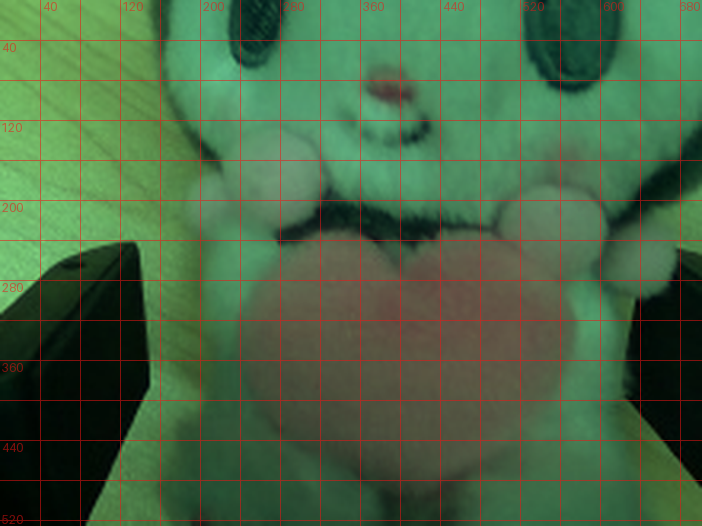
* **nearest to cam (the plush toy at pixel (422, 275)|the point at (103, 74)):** the plush toy at pixel (422, 275)
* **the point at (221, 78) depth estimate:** 2.4 inches
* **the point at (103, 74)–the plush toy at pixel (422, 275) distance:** 3.0 inches
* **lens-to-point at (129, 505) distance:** 4.5 inches
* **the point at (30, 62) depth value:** 4.3 inches
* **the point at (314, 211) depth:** 2.4 inches
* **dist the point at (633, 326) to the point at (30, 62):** 3.9 inches
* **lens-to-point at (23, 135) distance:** 4.4 inches
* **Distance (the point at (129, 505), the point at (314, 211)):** 3.1 inches
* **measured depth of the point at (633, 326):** 3.7 inches
